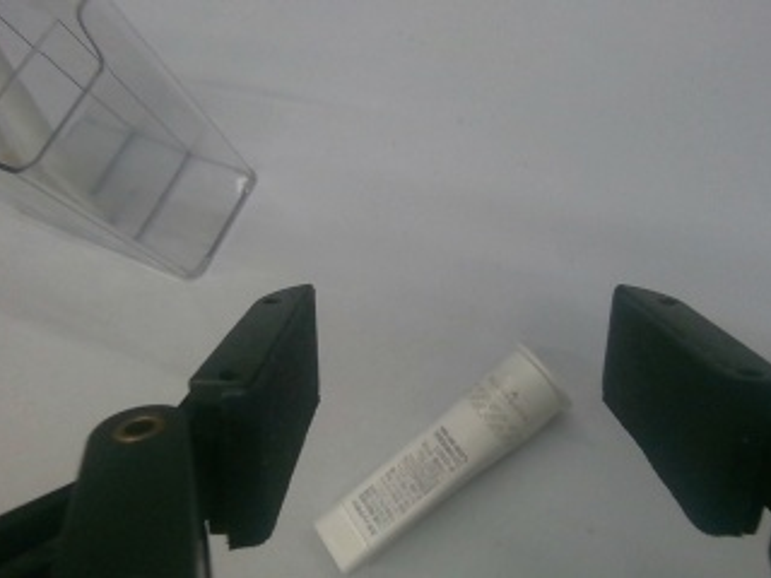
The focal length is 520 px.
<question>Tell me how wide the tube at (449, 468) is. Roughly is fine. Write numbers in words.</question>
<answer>Twenty millimetres.</answer>
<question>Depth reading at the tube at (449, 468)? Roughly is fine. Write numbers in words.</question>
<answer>One hundred sixty-one millimetres.</answer>
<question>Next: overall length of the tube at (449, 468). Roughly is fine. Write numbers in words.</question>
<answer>Eighty-eight millimetres.</answer>
